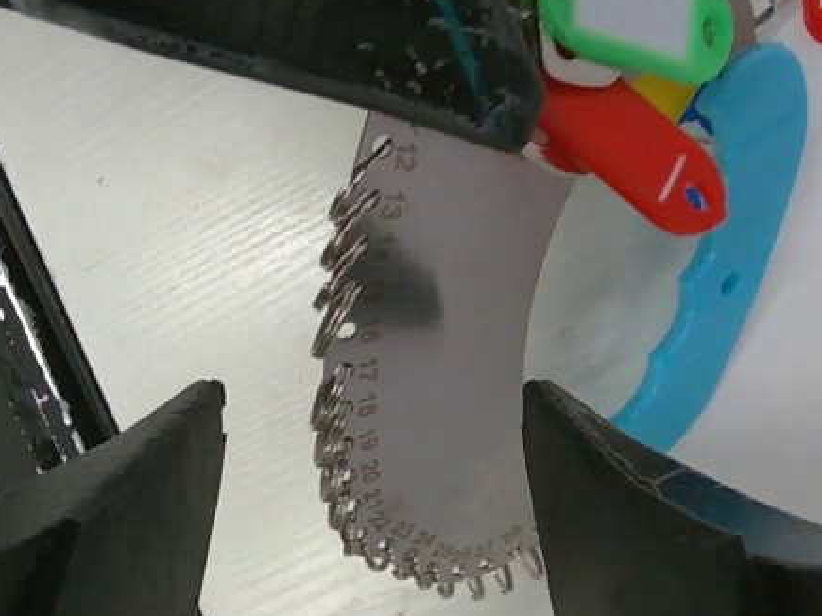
Is the gripper's aim off the green tag at <630, 6> by no more than 0.03 m?
Answer:
no
tcp to the green tag at <630, 6> along the approach axis, how far
Report lengths in m.
Answer:
0.041
Tell me whether the blue segment at <754, 104> sits left of the fingers.
Answer:
no
Advance the TCP 0.08 m along its approach direction: would it remain short of the blue segment at <754, 104>?
Answer:
no
In gripper-forward terms, how far away is the red-tagged key at <607, 133> from the tips in m?
Answer:
0.025
